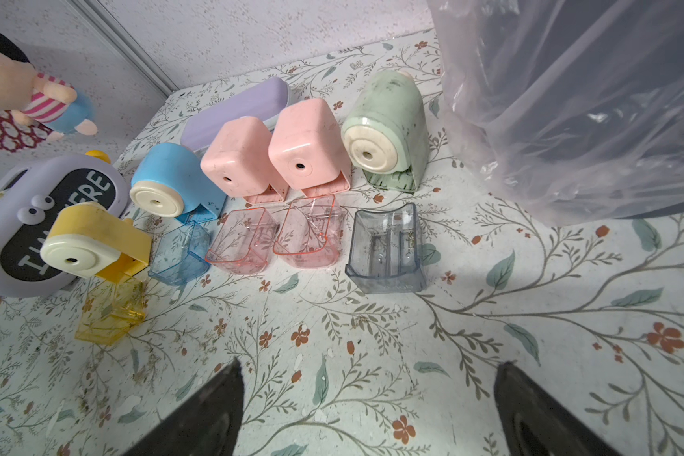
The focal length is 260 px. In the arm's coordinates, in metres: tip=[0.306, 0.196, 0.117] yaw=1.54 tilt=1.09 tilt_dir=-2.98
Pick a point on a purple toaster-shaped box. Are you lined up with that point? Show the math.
Purple toaster-shaped box: at (260, 102)
Going straight down, the gripper lands at: (427, 402)
Gap right in the picture ≈ -0.184 m
Gap up in the picture ≈ 0.333 m
Picture right, in the arm's axes = (cos(yaw), sin(yaw)) = (cos(1.54), sin(1.54)) = (0.031, 1.000)
Picture up, in the arm's axes = (-sin(yaw), cos(yaw)) = (-1.000, 0.031)
Move = gap right · picture right + gap up · picture up = -0.184 · (0.031, 1.000) + 0.333 · (-1.000, 0.031) = (-0.339, -0.174) m
New position = tip + move = (0.306, 0.196) + (-0.339, -0.174) = (-0.033, 0.022) m
Distance to move = √((-0.339)² + (-0.174)²) = 0.381 m
Lined up (within 0.02 m)? 0.381 ≥ 0.02, so no
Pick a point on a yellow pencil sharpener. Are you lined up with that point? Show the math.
Yellow pencil sharpener: at (113, 306)
Going straight down, the gripper lands at: (427, 402)
Gap right in the picture ≈ -0.376 m
Gap up in the picture ≈ 0.098 m
Picture right, in the arm's axes = (cos(yaw), sin(yaw)) = (cos(1.54), sin(1.54)) = (0.031, 1.000)
Picture up, in the arm's axes = (-sin(yaw), cos(yaw)) = (-1.000, 0.031)
Move = gap right · picture right + gap up · picture up = -0.376 · (0.031, 1.000) + 0.098 · (-1.000, 0.031) = (-0.110, -0.373) m
New position = tip + move = (0.306, 0.196) + (-0.110, -0.373) = (0.196, -0.177) m
Distance to move = √((-0.110)² + (-0.373)²) = 0.389 m
Lined up (within 0.02 m)? 0.389 ≥ 0.02, so no
